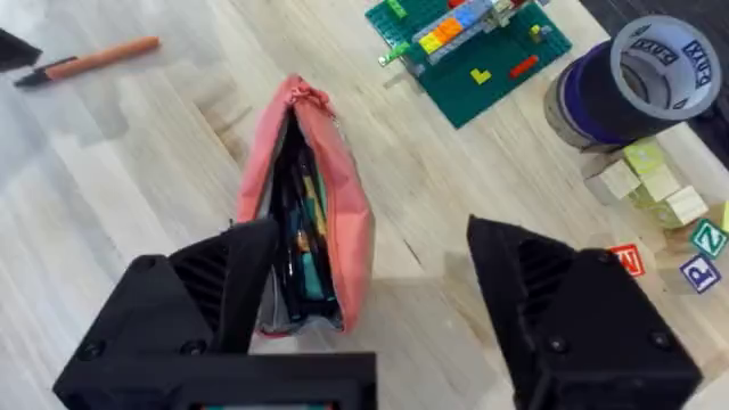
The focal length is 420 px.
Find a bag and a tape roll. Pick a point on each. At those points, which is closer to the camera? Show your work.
Bag: at (346, 199), depth ~ 33.3 cm
Tape roll: at (638, 74), depth ~ 40.5 cm
Compare the depths: 33.3 < 40.5
Closer: bag
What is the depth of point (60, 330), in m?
0.38
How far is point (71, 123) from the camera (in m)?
0.42
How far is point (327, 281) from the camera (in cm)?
36.1
